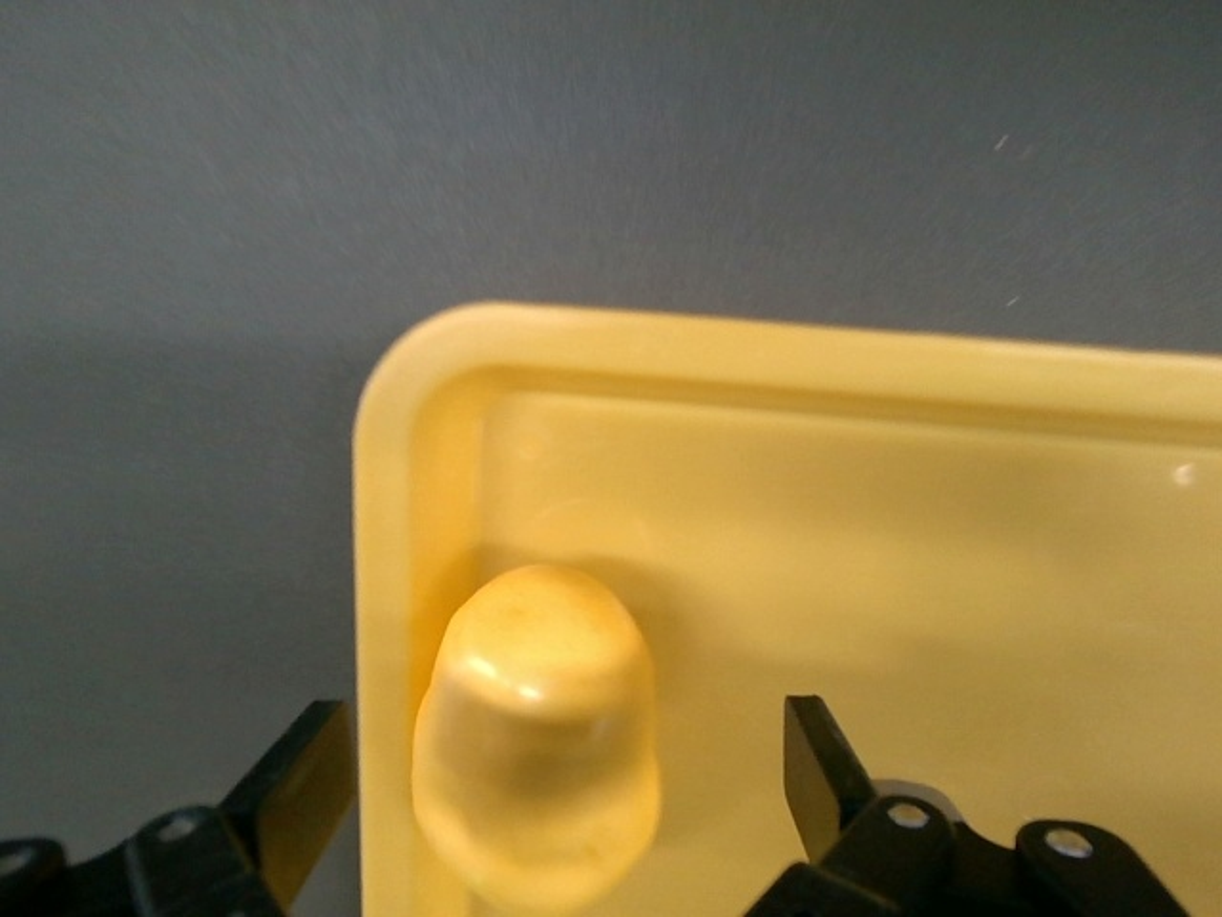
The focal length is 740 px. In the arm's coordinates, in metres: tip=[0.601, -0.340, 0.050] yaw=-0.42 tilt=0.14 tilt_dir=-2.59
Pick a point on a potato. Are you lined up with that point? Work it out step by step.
Potato: at (541, 734)
Spot straight below the gripper: (573, 736)
Offset right in the image ~ -0.007 m
Offset up in the image ~ 0.000 m
Image right, in the arm's axes = (cos(yaw), sin(yaw)) = (cos(-0.42), sin(-0.42)) = (0.913, -0.408)
Image up, in the arm's axes = (-sin(yaw), cos(yaw)) = (0.408, 0.913)
Move = offset right * image right + offset up * image up = -0.007 * (0.913, -0.408) + 0.000 * (0.408, 0.913) = (-0.006, 0.003) m
New position = tip + move = (0.601, -0.340) + (-0.006, 0.003) = (0.595, -0.337) m
Distance to move = sqrt((-0.006)**2 + 0.003**2) = 0.007 m
Lined up (within 0.02 m)? 0.007 < 0.02, so yes
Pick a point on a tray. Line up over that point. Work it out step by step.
Tray: at (860, 518)
Spot straight below the gripper: (573, 736)
Offset right in the image ~ 0.074 m
Offset up in the image ~ 0.038 m
Image right, in the arm's axes = (cos(yaw), sin(yaw)) = (cos(-0.42), sin(-0.42)) = (0.913, -0.408)
Image up, in the arm's axes = (-sin(yaw), cos(yaw)) = (0.408, 0.913)
Move = offset right * image right + offset up * image up = 0.074 * (0.913, -0.408) + 0.038 * (0.408, 0.913) = (0.083, 0.005) m
New position = tip + move = (0.601, -0.340) + (0.083, 0.005) = (0.684, -0.335) m
Distance to move = sqrt(0.083**2 + 0.005**2) = 0.083 m
Lined up before the move (within 0.02 m)? 0.083 >= 0.02, so no
